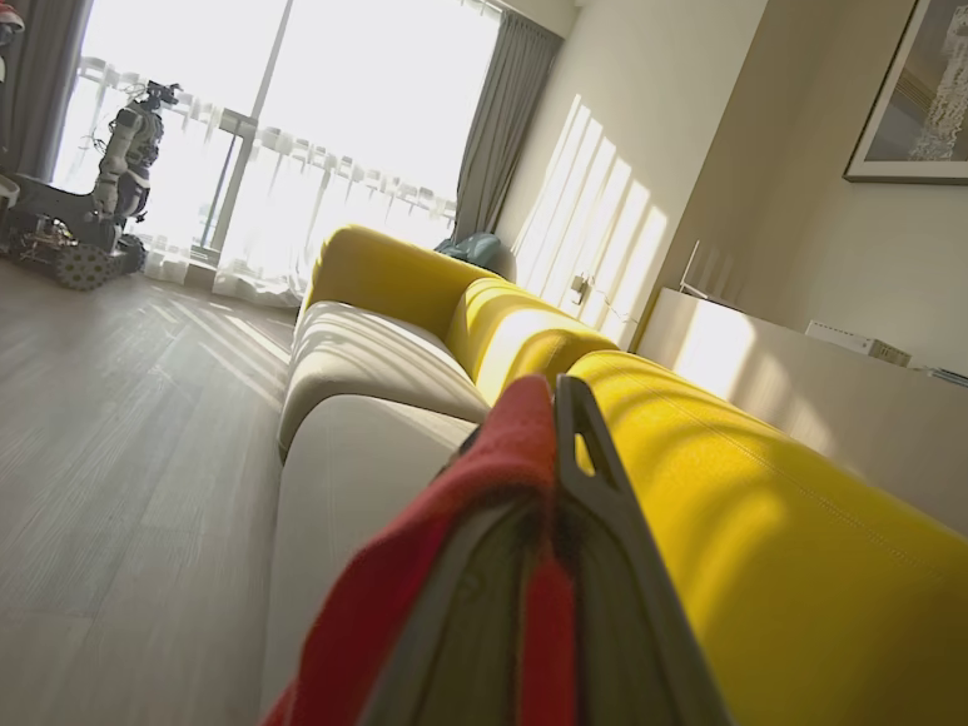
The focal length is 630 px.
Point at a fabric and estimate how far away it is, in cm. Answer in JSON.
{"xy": [526, 44], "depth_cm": 382.5}
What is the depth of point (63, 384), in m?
1.858
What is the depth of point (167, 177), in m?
3.362
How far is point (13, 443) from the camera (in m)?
1.475
